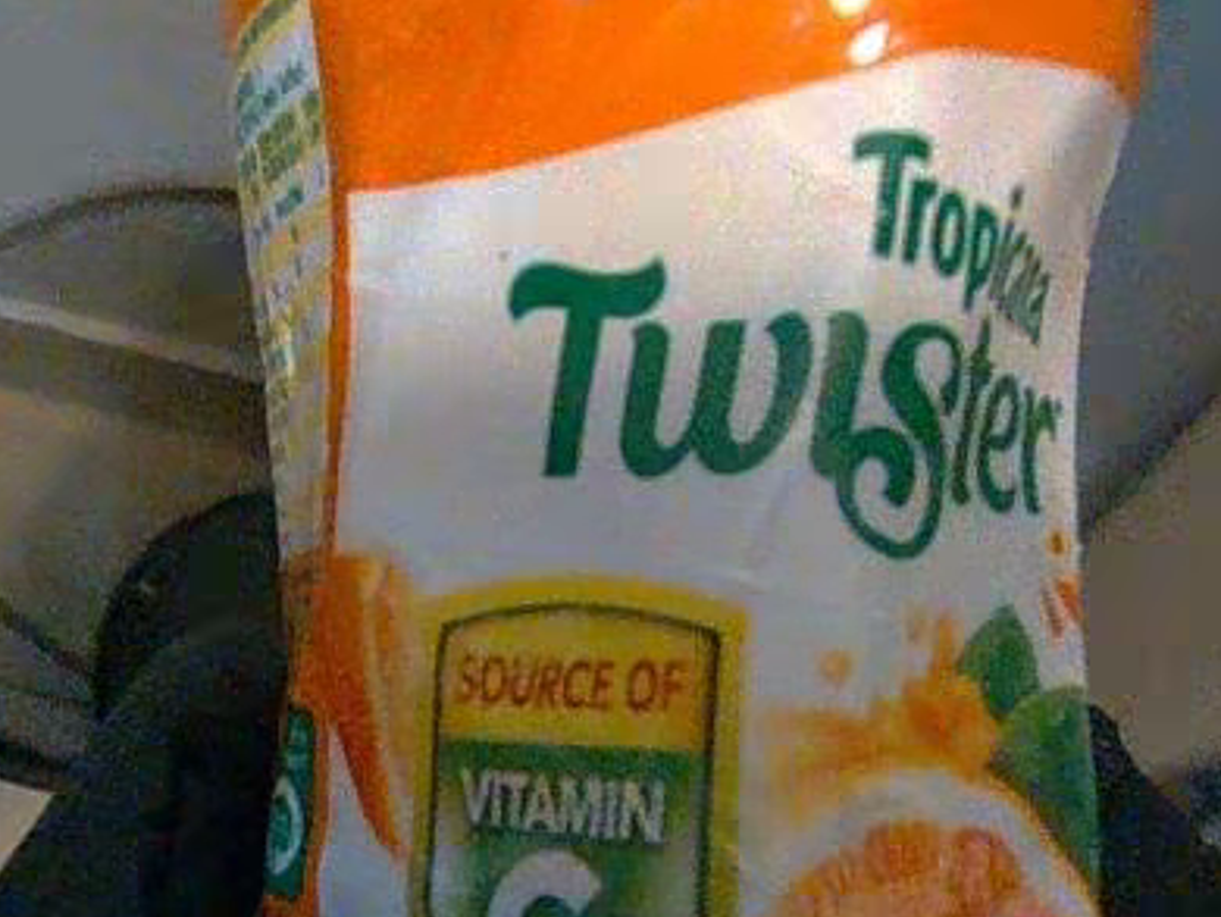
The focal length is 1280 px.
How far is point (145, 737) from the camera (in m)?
0.073
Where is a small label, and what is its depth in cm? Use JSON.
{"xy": [574, 846], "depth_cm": 5.9}
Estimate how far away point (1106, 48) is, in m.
0.065
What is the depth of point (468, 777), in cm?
6.0
